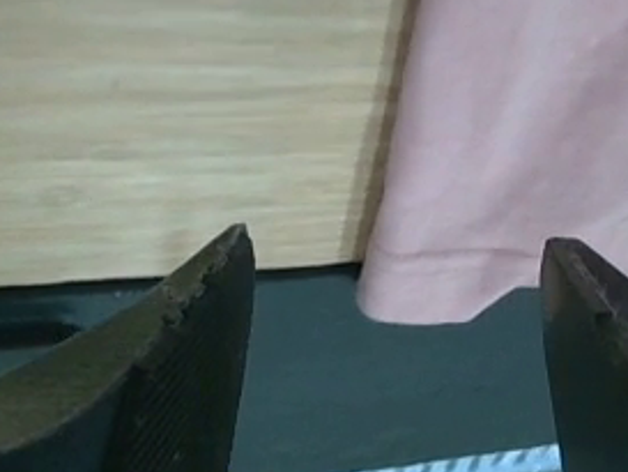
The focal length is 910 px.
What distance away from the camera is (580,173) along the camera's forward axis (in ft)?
0.868

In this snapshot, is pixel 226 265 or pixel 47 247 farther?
pixel 47 247

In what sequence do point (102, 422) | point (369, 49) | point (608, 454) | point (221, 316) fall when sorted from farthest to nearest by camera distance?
point (369, 49) > point (221, 316) > point (608, 454) > point (102, 422)

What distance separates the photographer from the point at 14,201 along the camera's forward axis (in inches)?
9.63

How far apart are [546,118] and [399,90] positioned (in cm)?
4.3

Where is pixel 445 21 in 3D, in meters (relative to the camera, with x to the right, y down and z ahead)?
(0.033, -0.054, 0.220)

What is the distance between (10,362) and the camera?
277 millimetres

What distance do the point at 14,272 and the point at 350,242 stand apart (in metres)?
0.095

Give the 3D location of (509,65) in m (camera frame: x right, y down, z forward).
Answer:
(0.052, -0.045, 0.232)

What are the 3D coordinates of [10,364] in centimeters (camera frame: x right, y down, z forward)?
(-8.6, 3.6, 27.7)

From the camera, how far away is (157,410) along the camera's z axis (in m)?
0.093

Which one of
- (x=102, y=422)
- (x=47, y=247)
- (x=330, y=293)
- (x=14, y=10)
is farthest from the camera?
(x=330, y=293)

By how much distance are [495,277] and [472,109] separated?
0.206ft

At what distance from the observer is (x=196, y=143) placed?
0.244 m

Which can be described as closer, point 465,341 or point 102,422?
point 102,422

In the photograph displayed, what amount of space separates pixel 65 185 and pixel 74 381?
16.2 cm

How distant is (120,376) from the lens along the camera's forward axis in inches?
3.59

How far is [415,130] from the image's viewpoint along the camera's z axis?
242 millimetres

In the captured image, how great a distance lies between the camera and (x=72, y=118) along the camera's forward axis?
23.1 centimetres

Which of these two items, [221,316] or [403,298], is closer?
[221,316]

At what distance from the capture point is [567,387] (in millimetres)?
124

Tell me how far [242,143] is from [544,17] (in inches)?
3.42
